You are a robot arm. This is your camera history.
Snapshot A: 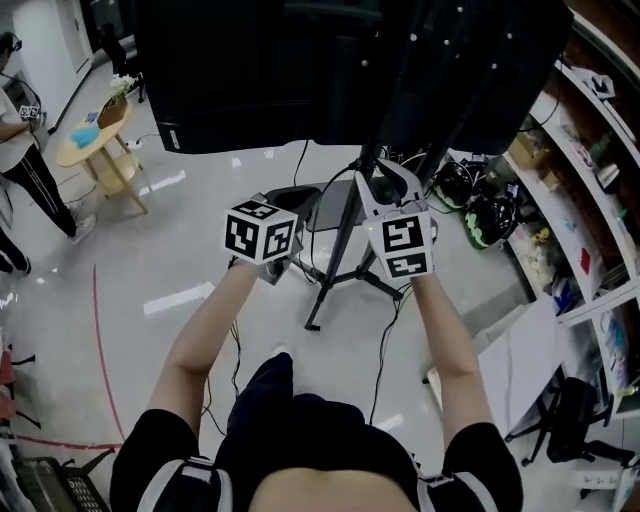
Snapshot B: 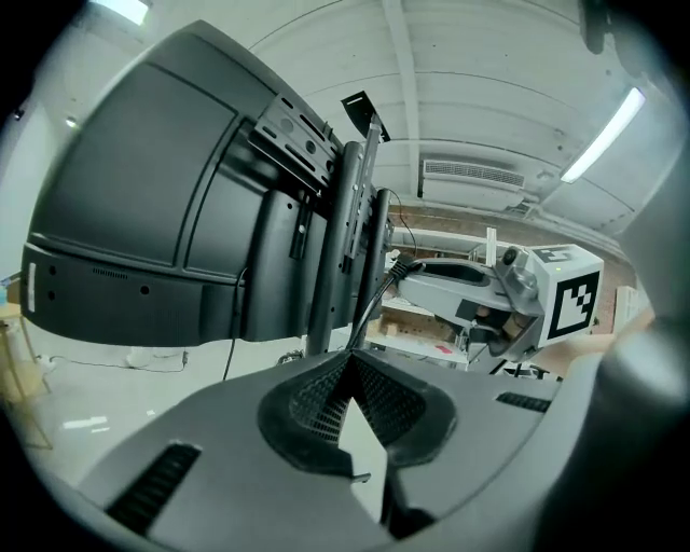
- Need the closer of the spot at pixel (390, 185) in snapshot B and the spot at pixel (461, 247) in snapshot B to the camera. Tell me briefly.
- The spot at pixel (461, 247) in snapshot B is nearer.
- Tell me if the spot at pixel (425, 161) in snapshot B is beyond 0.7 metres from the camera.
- Yes
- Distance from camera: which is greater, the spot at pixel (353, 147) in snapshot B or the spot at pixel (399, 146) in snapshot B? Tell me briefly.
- I think the spot at pixel (399, 146) in snapshot B.
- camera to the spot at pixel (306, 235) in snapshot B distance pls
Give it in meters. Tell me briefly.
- Approximately 0.37 metres.
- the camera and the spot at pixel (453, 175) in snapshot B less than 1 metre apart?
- No
